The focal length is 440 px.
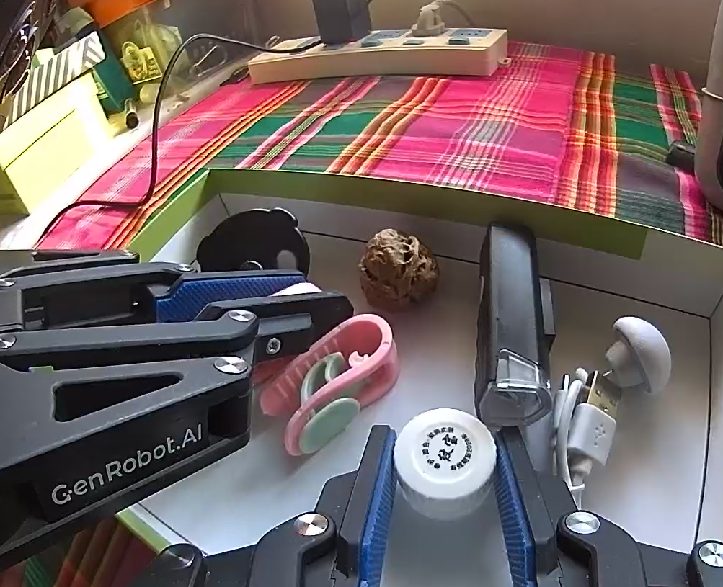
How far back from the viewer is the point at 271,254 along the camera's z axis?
0.585ft

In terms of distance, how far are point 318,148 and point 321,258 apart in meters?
0.114

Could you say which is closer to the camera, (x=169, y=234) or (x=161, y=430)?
(x=161, y=430)

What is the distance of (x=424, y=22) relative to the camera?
351 mm

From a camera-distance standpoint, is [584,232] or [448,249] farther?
[448,249]

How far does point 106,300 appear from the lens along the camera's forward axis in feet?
0.408

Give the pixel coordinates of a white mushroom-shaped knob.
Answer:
[642,350]

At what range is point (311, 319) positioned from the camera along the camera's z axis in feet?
0.455

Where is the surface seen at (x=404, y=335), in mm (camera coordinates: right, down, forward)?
(15, 15, 160)

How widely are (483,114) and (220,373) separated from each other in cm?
25.3

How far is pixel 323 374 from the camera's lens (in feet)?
0.460

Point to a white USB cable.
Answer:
(588, 428)

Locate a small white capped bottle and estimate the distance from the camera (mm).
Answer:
[444,465], 105 mm

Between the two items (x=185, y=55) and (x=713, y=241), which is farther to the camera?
(x=185, y=55)

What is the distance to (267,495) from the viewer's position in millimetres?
130

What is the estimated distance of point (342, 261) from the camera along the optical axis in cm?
19.4

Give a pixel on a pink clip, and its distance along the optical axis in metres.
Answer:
[334, 377], 0.139 metres

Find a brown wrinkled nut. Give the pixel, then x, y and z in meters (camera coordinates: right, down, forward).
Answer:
(400, 274), at (0.013, -0.006, 0.150)

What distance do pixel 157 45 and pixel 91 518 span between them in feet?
1.907

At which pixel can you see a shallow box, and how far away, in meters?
[415,191], 0.167 meters

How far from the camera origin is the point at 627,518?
97 millimetres

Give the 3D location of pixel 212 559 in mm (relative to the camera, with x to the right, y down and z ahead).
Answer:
(-32, 51, 73)

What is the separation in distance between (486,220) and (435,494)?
100 mm
